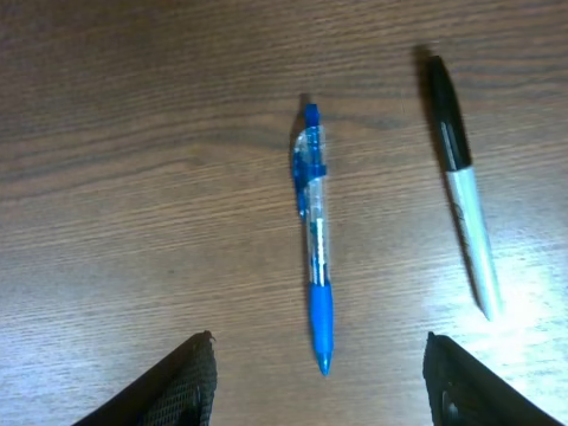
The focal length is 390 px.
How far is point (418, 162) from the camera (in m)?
0.186
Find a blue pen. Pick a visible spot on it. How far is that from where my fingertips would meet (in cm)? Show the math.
Where the fingertips would meet: pixel (321, 352), depth: about 9.5 cm
Blue pen: pixel (308, 165), depth: about 18.2 cm
Forward = object depth - fingertip depth = 18.2 - 9.5 = 8.7 cm
Right of the fingertips: about -0.6 cm
Down from the fingertips: about -5.7 cm
Straight-line distance = sqrt(forward^2 + right^2 + down^2) = sqrt(8.7^2 + (-0.6)^2 + (-5.7)^2) = 10.4 cm
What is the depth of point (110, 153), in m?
0.191
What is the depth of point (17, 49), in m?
0.180
